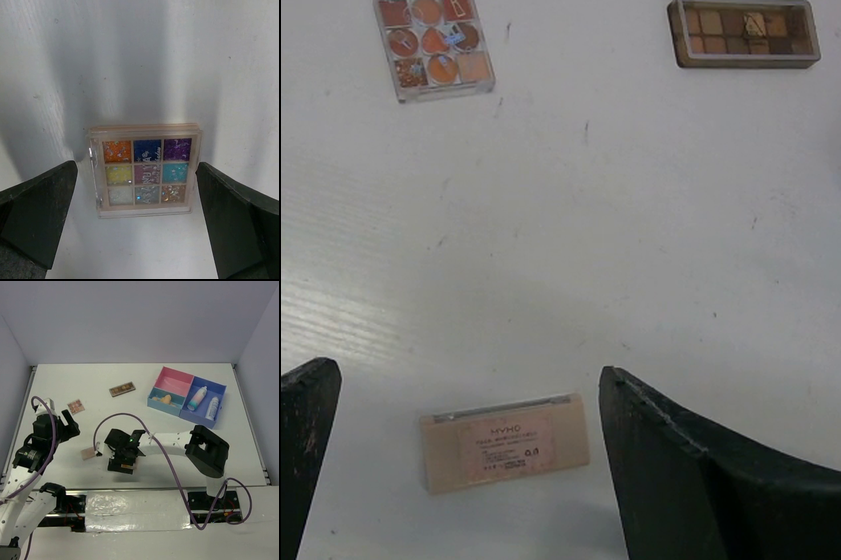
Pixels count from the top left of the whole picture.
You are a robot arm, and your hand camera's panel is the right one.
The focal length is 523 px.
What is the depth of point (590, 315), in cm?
35.2
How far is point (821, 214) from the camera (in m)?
0.41
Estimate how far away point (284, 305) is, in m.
0.30
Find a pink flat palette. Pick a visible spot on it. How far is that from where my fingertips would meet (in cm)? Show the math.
Where the fingertips would meet: pixel (465, 375), depth ≈ 14.9 cm
Pink flat palette: pixel (503, 442), depth ≈ 31.9 cm
Forward = object depth - fingertip depth = 31.9 - 14.9 = 17.0 cm
Right of the fingertips ≈ 1.6 cm
Down from the fingertips ≈ 6.0 cm
Distance = sqrt(forward^2 + right^2 + down^2) = sqrt(17.0^2 + 1.6^2 + 6.0^2) = 18.1 cm
